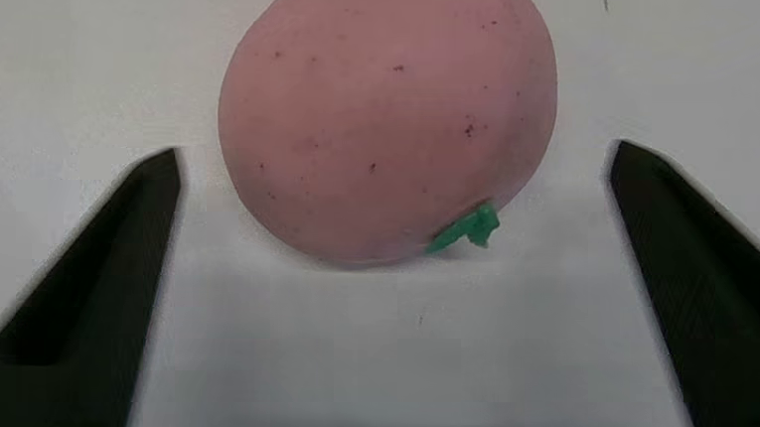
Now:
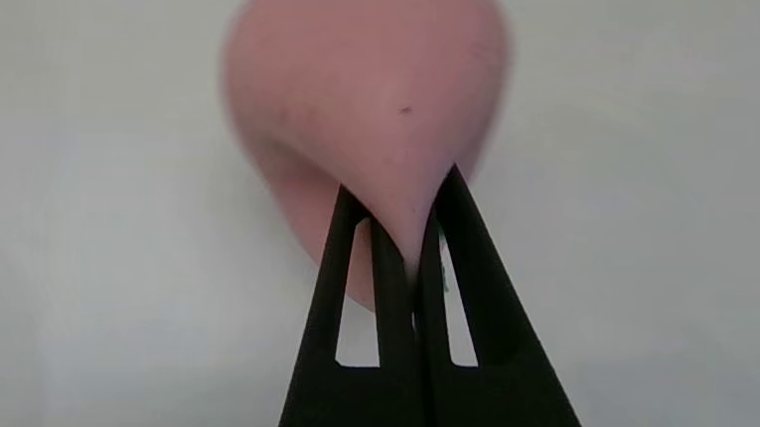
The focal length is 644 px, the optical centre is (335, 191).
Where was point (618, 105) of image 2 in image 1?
[742, 43]
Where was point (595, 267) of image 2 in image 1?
hidden
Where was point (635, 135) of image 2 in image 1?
[759, 80]
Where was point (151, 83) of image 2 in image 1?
out of view
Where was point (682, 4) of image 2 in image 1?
out of view
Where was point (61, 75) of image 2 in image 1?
out of view
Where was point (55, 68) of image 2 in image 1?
out of view
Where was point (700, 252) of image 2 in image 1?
out of view
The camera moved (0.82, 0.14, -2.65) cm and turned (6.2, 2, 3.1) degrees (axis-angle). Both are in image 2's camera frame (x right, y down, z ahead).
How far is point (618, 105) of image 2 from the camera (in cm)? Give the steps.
In image 1: (742, 43)
Lens distortion: small
Without the rotation = (742, 43) rotated by (-6.2, -2, -3.1) degrees = (697, 97)
Parallax in x = 697 - 618 = 79 px
Pixels from centre = 697 - 335 = 362 px
Depth = (focal length * move right - pixels from centre * move ahead) / parallax = (644 * 0.82 - 362 * (-2.65)) / 79 = (528.08 - (-959.3)) / 79 = 1487.38 / 79 = 18.8 cm
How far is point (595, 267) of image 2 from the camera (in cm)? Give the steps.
In image 1: hidden, so can't triangulate
Depth by eye: about 17.1 cm
